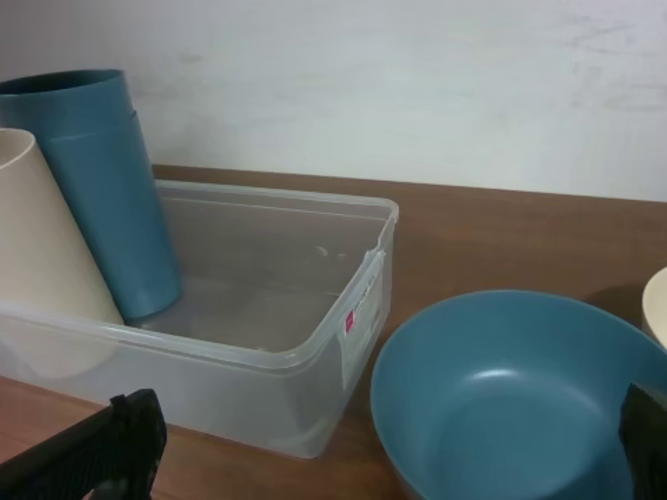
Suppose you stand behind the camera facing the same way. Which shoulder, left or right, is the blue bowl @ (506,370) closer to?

right

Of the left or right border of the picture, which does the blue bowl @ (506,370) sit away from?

left

